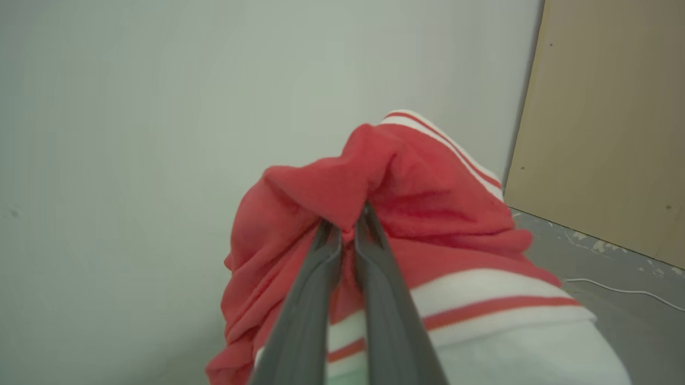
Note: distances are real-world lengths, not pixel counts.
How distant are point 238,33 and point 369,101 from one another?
339 mm

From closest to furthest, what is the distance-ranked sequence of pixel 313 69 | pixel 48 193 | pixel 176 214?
1. pixel 48 193
2. pixel 176 214
3. pixel 313 69

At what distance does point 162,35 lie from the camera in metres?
0.397

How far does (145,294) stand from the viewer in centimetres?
47.2

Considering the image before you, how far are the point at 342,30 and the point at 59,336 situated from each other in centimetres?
75.4

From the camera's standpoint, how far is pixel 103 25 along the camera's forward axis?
35.1 centimetres

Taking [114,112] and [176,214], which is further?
[176,214]

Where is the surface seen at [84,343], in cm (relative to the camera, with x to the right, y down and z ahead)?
(-43.4, 25.3, 42.5)

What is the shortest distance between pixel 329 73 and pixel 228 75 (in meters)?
0.218

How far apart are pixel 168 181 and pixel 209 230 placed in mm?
118

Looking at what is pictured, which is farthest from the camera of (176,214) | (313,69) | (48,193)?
(313,69)

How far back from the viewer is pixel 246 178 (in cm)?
54.0

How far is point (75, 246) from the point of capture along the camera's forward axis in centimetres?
39.1

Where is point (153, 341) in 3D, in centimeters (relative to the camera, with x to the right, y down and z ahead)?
(-36.4, 28.8, 50.0)

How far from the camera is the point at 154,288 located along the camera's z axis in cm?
47.9

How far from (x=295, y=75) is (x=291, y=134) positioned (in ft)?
0.380

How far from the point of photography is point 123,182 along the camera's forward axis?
1.355 feet

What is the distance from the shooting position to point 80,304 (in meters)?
0.411

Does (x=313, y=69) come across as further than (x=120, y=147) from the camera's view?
Yes

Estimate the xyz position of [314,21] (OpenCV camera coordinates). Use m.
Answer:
(-0.056, -0.336, 0.540)

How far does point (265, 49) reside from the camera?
49.7 cm

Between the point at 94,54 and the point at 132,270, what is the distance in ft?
1.094

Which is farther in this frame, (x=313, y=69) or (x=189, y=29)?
(x=313, y=69)
